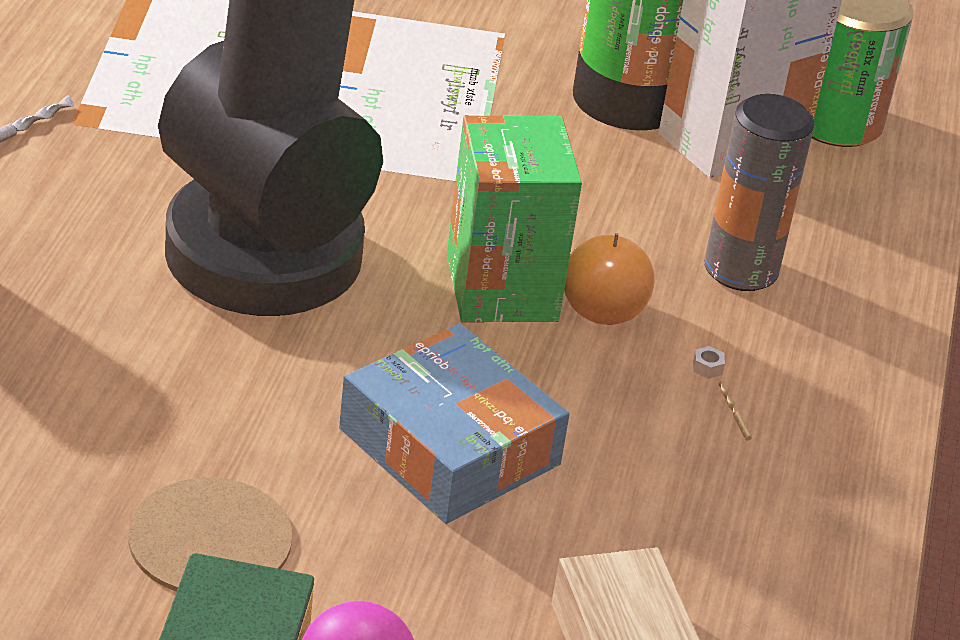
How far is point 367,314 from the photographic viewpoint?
60.20 inches

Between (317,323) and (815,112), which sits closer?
(317,323)

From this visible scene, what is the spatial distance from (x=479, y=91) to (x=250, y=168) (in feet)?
1.146

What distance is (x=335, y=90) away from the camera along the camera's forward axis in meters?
1.467

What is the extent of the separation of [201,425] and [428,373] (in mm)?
145

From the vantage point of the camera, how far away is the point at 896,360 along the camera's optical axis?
155.1 cm

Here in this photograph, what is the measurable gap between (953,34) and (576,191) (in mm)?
556

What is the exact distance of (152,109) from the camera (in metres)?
1.688

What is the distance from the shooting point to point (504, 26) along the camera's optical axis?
1831mm

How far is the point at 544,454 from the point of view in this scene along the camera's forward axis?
141.3 cm

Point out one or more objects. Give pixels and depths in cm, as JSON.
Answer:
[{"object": "nut", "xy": [708, 362], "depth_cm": 151.2}]

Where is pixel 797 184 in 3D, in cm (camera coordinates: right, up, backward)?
(21.3, 9.1, -154.5)

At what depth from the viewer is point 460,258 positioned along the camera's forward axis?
153.2cm

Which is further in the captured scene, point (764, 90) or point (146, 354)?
point (764, 90)

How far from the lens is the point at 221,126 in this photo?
4.805 feet

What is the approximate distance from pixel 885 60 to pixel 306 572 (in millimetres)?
638

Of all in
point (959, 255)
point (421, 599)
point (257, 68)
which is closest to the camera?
point (421, 599)

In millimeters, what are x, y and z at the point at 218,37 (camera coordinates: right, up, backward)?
(-202, 218, -1773)
